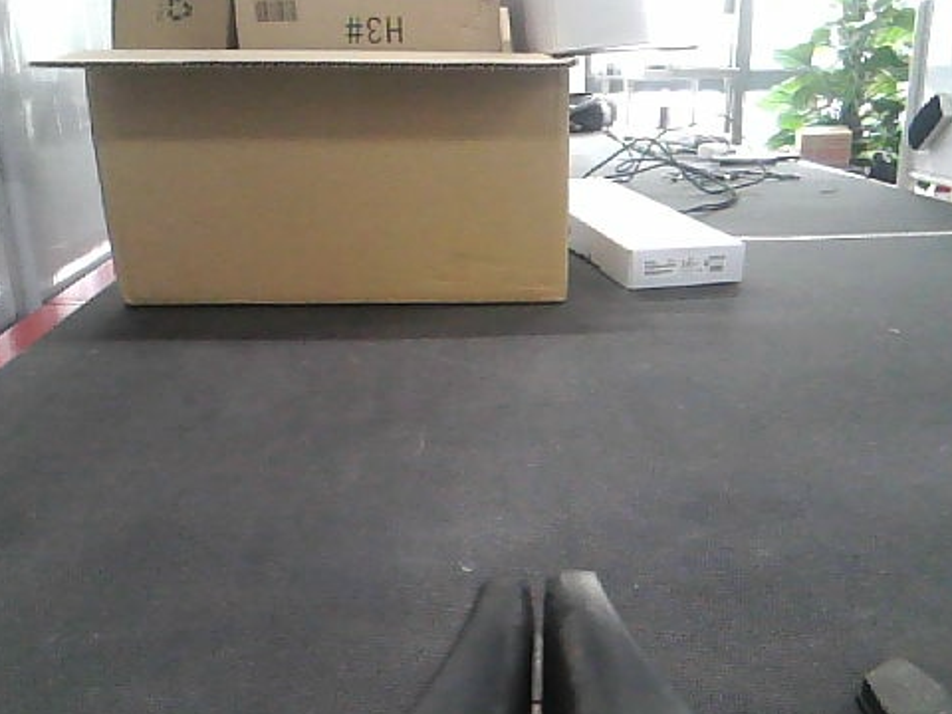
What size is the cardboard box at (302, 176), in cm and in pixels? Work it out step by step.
Physical size ≈ 44.9 cm
Edge pixels: (100, 176), (566, 176)
Size in pixels = 566 − 100 = 466 px
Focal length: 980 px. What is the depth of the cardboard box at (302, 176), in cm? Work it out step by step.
Depth = focal length × physical size ÷ size in pixels = 980 × 44.9 ÷ 466 = 94.4 cm
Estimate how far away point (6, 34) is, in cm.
101.7
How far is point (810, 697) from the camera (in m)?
0.411
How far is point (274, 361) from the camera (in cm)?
83.9
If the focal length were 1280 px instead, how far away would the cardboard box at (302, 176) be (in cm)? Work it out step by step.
Depth = focal length × physical size ÷ size in pixels = 1280 × 44.9 ÷ 466 = 123.3 cm
